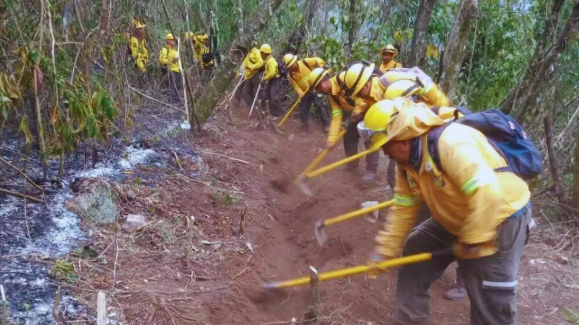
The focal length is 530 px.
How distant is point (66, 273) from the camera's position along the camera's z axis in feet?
12.4

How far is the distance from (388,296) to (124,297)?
217 centimetres

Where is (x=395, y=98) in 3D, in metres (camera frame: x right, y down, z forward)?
(0.77, -0.46, 3.96)

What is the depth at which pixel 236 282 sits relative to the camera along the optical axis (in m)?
4.50

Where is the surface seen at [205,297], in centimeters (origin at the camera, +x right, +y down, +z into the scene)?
(-66, 106, 411)

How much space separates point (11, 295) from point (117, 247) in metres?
1.12

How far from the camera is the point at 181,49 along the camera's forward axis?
7945 millimetres

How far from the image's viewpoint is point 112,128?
5.58 m

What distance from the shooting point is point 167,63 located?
7989 millimetres

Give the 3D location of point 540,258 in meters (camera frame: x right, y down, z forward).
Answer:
(2.48, 0.95, 5.40)

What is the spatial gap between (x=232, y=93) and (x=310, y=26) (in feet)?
17.1

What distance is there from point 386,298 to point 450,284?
0.75 m

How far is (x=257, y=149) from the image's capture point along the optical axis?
9159 millimetres

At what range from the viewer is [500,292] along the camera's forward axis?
10.7 ft

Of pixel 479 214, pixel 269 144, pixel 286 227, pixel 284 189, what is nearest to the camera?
pixel 479 214

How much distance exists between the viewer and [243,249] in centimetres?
510

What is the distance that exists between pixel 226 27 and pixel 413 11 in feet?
14.5

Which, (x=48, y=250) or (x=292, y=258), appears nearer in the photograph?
(x=48, y=250)

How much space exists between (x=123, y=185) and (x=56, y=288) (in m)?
2.06

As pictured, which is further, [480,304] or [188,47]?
[188,47]

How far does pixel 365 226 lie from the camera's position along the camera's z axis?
6.05 m

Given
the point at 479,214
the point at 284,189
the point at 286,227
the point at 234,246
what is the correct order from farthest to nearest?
the point at 284,189 → the point at 286,227 → the point at 234,246 → the point at 479,214

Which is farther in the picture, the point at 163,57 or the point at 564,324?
the point at 163,57
